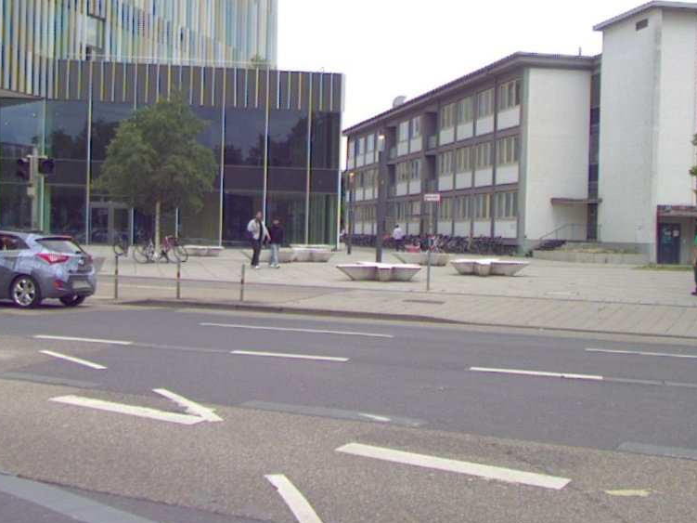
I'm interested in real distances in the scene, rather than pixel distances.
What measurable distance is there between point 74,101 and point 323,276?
2886 centimetres

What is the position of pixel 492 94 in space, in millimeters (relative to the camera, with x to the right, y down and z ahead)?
(8931, -10139, 59305)

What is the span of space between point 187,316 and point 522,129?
1621 inches

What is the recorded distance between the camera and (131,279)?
24131 millimetres

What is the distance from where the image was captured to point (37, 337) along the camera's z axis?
38.1ft

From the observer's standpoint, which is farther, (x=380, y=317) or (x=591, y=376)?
(x=380, y=317)

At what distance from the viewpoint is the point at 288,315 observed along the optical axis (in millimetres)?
17401

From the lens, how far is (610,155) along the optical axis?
5294 cm

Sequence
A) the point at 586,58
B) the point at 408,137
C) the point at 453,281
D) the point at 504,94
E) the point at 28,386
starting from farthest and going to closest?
the point at 408,137 > the point at 504,94 > the point at 586,58 > the point at 453,281 > the point at 28,386

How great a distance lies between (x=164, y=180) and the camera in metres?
30.7

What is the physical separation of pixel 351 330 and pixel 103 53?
145ft

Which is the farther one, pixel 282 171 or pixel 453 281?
pixel 282 171

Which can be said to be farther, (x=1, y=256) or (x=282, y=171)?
(x=282, y=171)

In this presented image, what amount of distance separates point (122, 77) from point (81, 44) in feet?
13.1

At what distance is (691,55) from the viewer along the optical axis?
49.3 meters

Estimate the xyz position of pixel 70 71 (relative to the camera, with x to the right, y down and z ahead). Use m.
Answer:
(-15.46, -10.09, 49.55)

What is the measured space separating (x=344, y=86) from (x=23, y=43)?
1815 centimetres

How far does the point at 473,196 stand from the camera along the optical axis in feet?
202

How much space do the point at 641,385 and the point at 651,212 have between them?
41541mm

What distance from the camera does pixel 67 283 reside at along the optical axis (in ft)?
55.0

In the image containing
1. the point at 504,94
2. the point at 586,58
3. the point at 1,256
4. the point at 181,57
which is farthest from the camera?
the point at 181,57

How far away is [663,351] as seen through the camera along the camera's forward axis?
42.7 feet

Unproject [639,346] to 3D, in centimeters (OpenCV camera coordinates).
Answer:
(416, 117, 1390)
